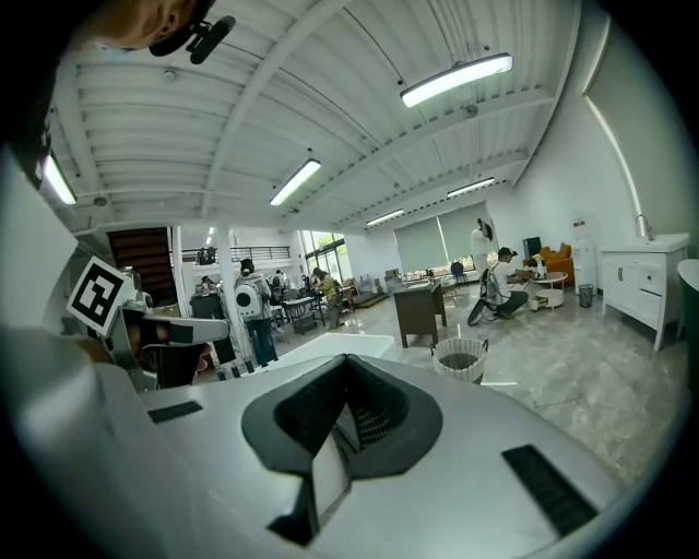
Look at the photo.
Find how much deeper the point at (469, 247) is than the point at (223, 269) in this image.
157 centimeters
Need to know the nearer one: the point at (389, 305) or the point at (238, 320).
The point at (238, 320)
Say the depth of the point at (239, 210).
292 centimeters
